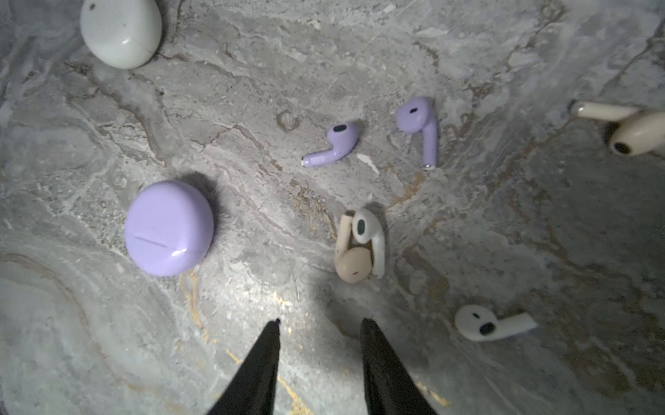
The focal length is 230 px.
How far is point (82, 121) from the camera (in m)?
0.164
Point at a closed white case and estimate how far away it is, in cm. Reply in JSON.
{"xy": [120, 30], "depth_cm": 13.7}
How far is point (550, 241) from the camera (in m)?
0.104
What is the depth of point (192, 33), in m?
0.149
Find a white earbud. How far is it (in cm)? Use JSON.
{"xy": [369, 233], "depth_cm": 10.9}
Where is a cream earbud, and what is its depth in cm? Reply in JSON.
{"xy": [354, 264], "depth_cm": 11.7}
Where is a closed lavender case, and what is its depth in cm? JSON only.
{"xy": [169, 228], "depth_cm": 12.1}
